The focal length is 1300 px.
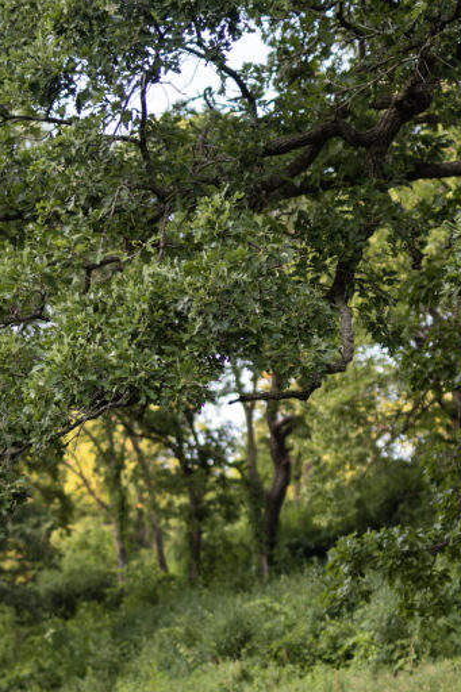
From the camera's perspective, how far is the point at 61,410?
881 centimetres

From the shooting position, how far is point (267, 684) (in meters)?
23.5

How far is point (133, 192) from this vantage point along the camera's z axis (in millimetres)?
10876

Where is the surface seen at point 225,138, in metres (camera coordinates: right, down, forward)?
(-0.05, -1.83, 11.57)

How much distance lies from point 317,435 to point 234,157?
56.0 ft

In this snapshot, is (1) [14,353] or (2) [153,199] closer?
(1) [14,353]

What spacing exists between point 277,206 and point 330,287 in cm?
149

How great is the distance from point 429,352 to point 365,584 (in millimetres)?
2693

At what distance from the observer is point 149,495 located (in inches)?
1428

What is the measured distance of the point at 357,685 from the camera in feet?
68.0

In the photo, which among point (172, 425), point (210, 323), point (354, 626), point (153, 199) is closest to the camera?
point (210, 323)

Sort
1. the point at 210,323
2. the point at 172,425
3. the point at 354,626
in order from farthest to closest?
the point at 172,425, the point at 354,626, the point at 210,323

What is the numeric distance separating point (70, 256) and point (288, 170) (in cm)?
272

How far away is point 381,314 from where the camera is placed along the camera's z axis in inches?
480

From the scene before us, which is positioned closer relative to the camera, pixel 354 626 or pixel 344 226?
pixel 344 226

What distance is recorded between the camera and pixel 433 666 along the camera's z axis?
21511mm

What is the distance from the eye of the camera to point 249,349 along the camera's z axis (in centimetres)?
926

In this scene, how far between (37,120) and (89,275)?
141 cm

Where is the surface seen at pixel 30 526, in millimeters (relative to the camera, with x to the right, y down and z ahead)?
(-4455, 4016, 28548)

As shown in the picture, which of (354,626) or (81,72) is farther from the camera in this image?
(354,626)

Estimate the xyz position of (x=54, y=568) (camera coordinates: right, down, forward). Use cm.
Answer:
(-423, 534, 3080)

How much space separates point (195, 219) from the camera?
973 centimetres

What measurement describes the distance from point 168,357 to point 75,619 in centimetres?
2448
